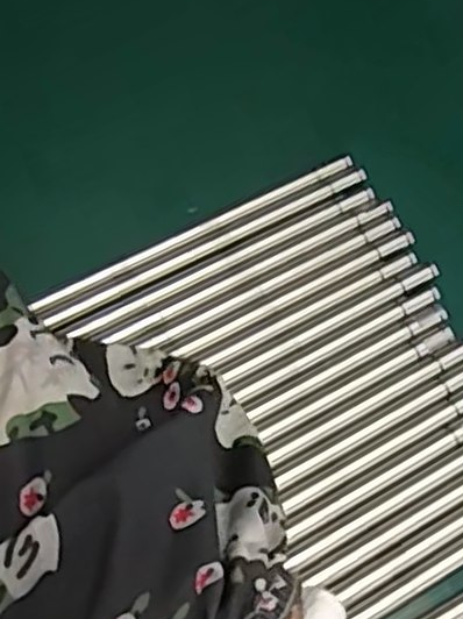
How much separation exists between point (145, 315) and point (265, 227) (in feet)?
0.186

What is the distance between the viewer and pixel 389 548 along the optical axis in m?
0.262

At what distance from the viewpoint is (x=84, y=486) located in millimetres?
193

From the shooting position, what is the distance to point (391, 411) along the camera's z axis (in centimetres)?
28.1

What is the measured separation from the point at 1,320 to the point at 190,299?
97 mm

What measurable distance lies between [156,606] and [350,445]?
112 millimetres

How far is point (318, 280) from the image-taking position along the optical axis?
30.5cm

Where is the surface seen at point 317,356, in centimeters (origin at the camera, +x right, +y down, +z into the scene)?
(3.0, 1.7, 29.0)

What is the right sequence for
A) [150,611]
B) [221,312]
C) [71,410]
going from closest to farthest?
1. [150,611]
2. [71,410]
3. [221,312]

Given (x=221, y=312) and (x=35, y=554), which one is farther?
(x=221, y=312)

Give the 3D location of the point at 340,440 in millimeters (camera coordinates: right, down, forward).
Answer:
(36, 44, 277)

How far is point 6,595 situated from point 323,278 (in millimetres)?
163

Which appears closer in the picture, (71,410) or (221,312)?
(71,410)

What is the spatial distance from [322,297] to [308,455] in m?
0.059

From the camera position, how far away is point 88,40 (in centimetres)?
43.5

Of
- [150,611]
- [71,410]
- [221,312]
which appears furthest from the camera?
[221,312]

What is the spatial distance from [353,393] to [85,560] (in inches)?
4.86

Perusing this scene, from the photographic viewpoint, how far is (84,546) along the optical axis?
0.188 metres

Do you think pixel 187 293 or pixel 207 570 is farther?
pixel 187 293

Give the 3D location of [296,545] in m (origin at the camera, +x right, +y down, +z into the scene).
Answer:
(0.020, 0.074, 0.261)

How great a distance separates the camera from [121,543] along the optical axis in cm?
18.8

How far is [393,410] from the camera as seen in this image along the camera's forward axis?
281 millimetres

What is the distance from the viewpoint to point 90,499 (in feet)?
0.628
